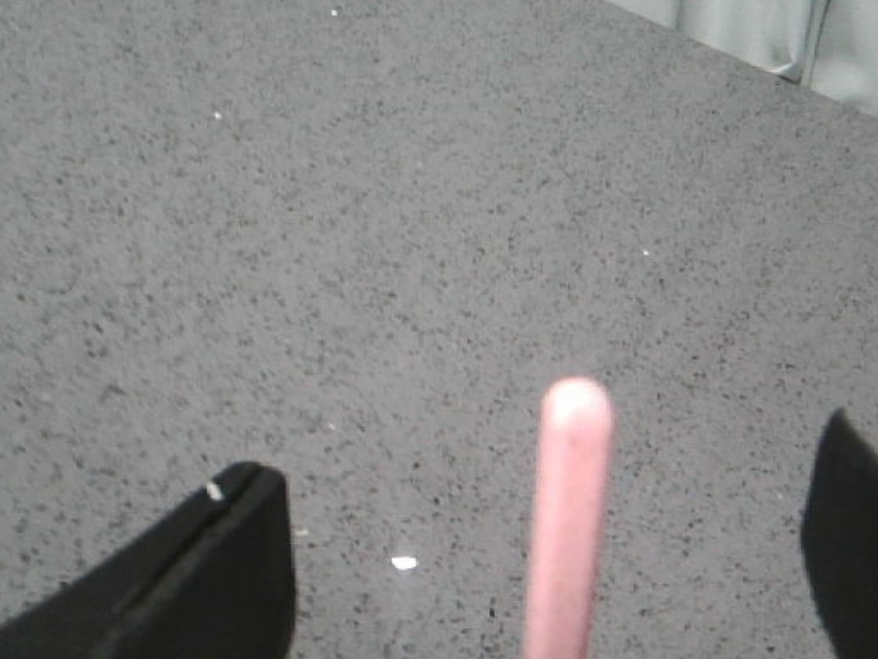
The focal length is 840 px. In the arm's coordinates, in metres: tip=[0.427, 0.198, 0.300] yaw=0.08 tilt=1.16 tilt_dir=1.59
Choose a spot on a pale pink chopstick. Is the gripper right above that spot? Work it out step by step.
Pale pink chopstick: at (575, 413)
Going straight down, the gripper lands at: (548, 518)
Gap right in the picture ~ -0.002 m
Gap up in the picture ~ -0.007 m (as if seen from straight overhead; perspective puts the point's pixel above the landing spot)
Picture right, in the arm's axes = (cos(yaw), sin(yaw)) = (cos(0.08), sin(0.08)) = (0.997, 0.080)
Picture up, in the arm's axes = (-sin(yaw), cos(yaw)) = (-0.080, 0.997)
Move = gap right * picture right + gap up * picture up = -0.002 * (0.997, 0.080) + (-0.007) * (-0.080, 0.997) = (-0.001, -0.007) m
Target = tip + move = (0.427, 0.198) + (-0.001, -0.007) = (0.426, 0.191) m
Distance to move = sqrt((-0.001)**2 + (-0.007)**2) = 0.007 m
Lined up (within 0.02 m)? 0.007 < 0.02, so yes
